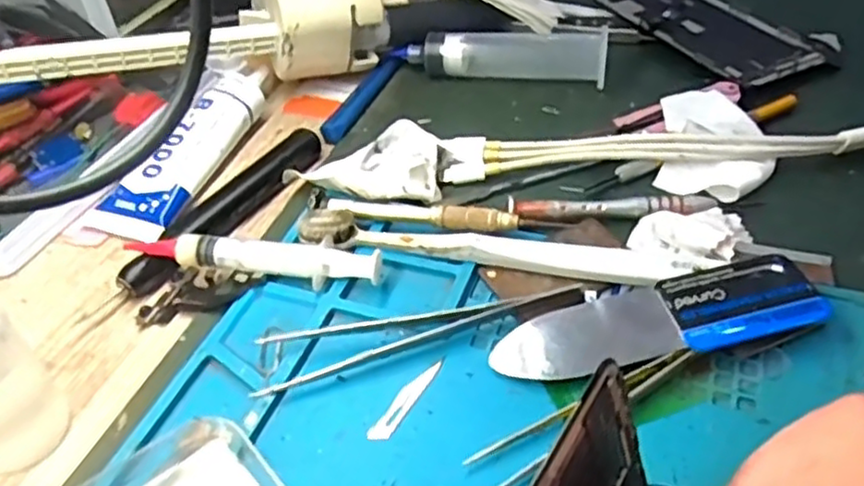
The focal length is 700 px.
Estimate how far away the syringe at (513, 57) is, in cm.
41.4
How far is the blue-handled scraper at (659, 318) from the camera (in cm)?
26.1
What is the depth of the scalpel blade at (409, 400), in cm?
25.3
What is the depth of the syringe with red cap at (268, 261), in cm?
29.9
